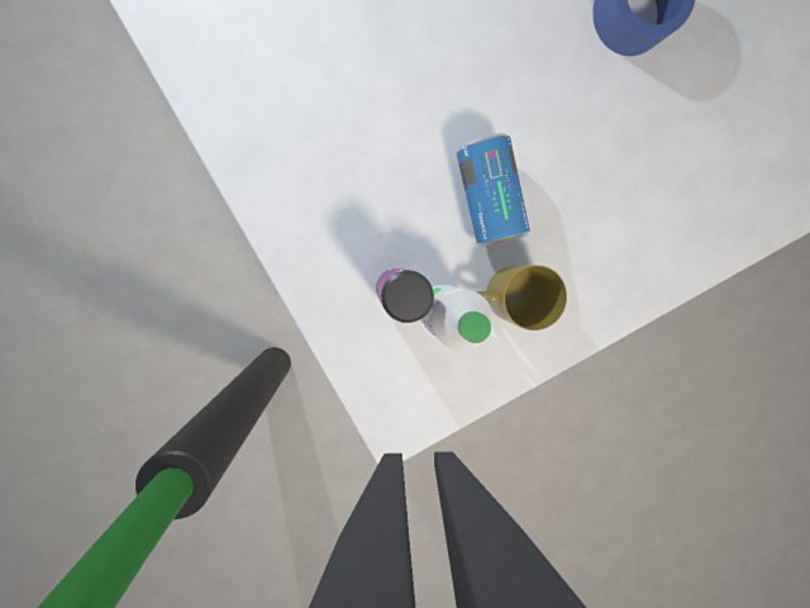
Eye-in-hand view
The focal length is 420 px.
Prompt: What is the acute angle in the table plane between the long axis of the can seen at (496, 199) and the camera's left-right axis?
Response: 76°

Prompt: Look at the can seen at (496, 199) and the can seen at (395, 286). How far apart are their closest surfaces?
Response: 9 cm

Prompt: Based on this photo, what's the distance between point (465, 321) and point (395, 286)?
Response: 8 cm

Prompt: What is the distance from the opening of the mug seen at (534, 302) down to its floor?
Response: 7 cm

